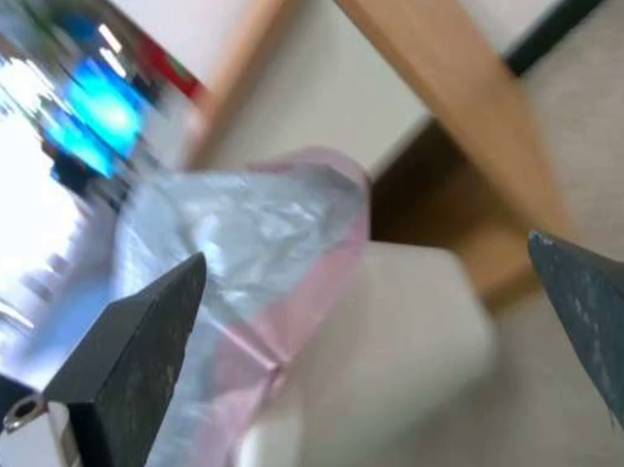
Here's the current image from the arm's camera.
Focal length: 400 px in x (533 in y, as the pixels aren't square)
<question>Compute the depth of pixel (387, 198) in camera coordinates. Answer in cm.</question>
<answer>roughly 76.6 cm</answer>
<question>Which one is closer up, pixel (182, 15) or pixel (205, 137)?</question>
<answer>pixel (205, 137)</answer>
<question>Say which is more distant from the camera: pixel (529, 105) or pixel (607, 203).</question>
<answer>pixel (529, 105)</answer>
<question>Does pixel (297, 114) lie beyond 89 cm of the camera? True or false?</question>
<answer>false</answer>
